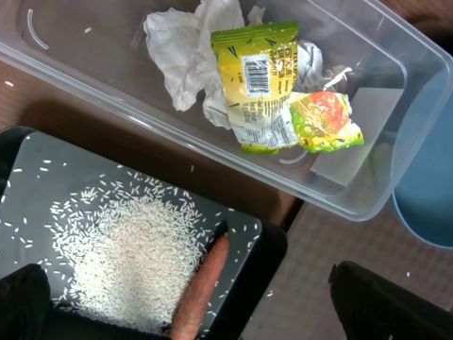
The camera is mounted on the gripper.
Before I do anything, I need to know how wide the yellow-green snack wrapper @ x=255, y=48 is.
Something like 5.0 cm.
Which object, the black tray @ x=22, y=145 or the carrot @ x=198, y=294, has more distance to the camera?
The farther one is the carrot.
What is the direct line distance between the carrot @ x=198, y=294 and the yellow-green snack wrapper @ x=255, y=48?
It's about 23.5 cm.
